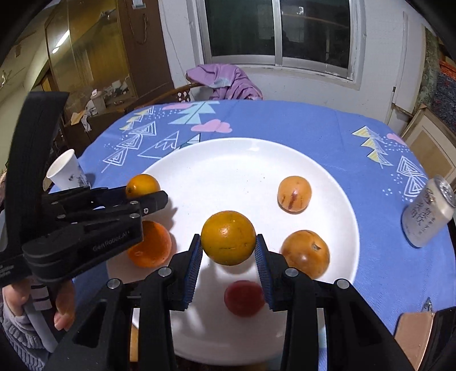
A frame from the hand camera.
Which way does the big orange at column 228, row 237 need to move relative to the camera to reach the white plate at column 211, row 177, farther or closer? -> Farther
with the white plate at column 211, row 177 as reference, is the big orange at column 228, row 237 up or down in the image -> Down
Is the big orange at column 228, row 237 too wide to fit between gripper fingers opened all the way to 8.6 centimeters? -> No
